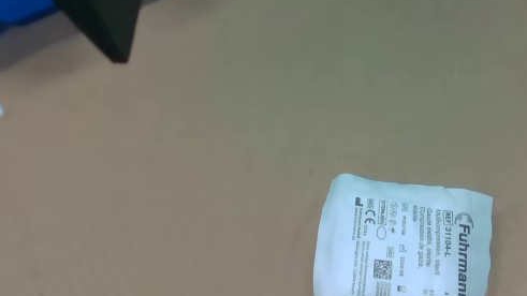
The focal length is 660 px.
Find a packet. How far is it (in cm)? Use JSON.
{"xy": [406, 250], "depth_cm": 31.0}
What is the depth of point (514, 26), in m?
0.41
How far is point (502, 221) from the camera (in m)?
0.35
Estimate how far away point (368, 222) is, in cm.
31.6
